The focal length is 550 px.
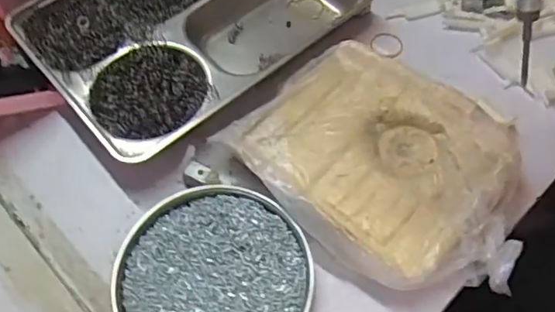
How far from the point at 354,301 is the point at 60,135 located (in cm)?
28.5

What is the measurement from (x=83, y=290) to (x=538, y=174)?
1.191ft

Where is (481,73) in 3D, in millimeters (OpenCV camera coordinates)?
(183, -74, 500)

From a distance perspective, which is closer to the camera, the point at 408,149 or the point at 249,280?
the point at 249,280

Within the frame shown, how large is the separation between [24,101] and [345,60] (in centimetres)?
27.2

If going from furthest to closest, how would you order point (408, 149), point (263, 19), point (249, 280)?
point (263, 19) > point (408, 149) > point (249, 280)

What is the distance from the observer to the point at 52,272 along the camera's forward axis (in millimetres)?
408

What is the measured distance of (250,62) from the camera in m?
0.52

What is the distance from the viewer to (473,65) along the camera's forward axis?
1.661ft

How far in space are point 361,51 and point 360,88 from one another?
0.03 m

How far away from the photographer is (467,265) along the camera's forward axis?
384 millimetres

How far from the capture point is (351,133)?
1.441 ft

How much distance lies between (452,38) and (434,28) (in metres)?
0.02

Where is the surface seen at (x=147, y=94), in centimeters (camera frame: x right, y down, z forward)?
(-10.8, -5.2, 45.7)

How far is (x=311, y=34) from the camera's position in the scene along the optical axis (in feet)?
1.75

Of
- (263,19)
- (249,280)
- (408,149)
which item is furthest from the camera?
(263,19)

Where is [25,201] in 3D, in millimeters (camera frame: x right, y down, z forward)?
(-204, 37, 442)

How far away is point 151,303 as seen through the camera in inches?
14.93

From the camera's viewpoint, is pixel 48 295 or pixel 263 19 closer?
pixel 48 295

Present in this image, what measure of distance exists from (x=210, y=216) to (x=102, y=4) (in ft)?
0.77

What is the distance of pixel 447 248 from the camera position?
375 mm

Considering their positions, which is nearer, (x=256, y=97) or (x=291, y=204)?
(x=291, y=204)

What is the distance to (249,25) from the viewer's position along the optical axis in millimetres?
537
